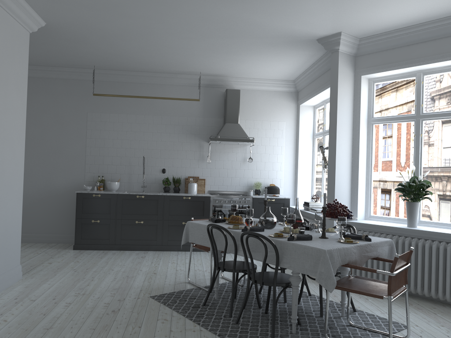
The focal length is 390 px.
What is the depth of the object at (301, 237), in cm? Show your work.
Opposite edges: (287, 237), (312, 237)
Actual size ≈ 22.4 cm
Size in the image = 312 - 287 = 25 px
Depth = focal length · actual size / size in the image = 390 · 22.4 / 25 = 349.4 cm
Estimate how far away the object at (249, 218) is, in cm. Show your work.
Opposite edges: (250, 208), (249, 226)
Actual size ≈ 19.0 cm
Size in the image = √((250 - 249)² + (226 - 208)²) = 18 px
Depth = focal length · actual size / size in the image = 390 · 19.0 / 18 = 411.7 cm
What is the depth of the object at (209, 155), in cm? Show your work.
Opposite edges: (208, 144), (209, 163)
Actual size ≈ 37.0 cm
Size in the image = √((209 - 208)² + (163 - 144)²) = 19 px
Depth = focal length · actual size / size in the image = 390 · 37.0 / 19 = 759.5 cm
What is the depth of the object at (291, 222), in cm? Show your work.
Opposite edges: (291, 214), (289, 236)
Actual size ≈ 21.8 cm
Size in the image = √((291 - 289)² + (236 - 214)²) = 22 px
Depth = focal length · actual size / size in the image = 390 · 21.8 / 22 = 386.5 cm
